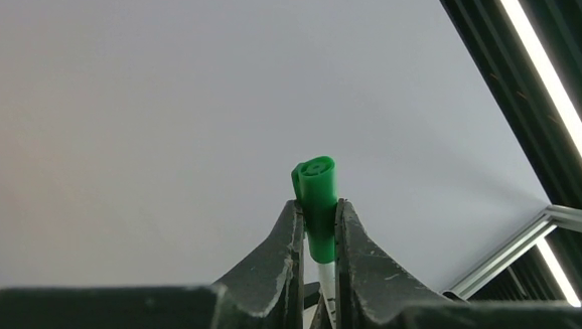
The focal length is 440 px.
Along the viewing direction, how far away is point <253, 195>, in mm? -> ~785 mm
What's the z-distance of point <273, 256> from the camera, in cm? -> ~10.3 cm
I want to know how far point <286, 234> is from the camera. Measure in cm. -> ~12.0 cm
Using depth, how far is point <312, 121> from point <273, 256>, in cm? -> ~69.8 cm
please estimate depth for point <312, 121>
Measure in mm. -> ~793 mm
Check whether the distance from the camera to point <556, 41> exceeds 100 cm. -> Yes
